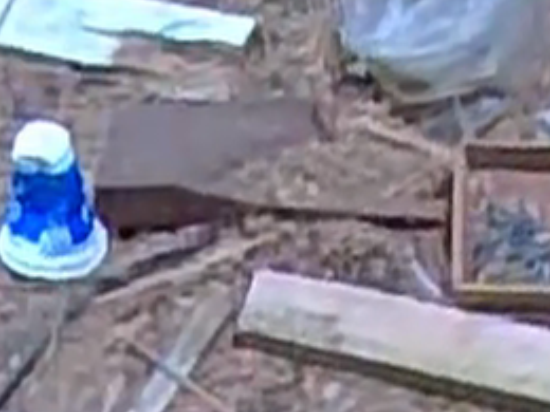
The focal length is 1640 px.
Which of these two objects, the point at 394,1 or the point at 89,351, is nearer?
the point at 89,351

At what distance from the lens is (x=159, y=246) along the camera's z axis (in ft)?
3.51

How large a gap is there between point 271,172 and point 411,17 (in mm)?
160

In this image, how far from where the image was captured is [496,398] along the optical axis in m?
1.00

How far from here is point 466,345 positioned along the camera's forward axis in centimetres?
101.1

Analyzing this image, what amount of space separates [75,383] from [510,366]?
0.886ft

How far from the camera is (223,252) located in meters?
1.08

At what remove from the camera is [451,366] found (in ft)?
3.32

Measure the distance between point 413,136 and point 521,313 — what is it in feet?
0.65

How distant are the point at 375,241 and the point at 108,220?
174 millimetres

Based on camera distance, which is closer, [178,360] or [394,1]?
[178,360]

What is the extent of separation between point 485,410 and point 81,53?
395 millimetres

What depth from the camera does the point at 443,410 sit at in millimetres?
1008

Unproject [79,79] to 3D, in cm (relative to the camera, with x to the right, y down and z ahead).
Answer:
(-13.7, -8.9, 117.6)

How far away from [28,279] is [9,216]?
0.147 feet

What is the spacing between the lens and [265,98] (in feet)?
3.91

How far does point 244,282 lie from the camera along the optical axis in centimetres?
106.3

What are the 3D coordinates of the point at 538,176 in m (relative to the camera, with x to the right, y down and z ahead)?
(0.174, -0.020, 1.076)

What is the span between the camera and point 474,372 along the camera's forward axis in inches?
39.60

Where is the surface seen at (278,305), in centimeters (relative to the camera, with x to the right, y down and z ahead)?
(0.2, 6.3, 104.3)

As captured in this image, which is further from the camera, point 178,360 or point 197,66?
point 197,66
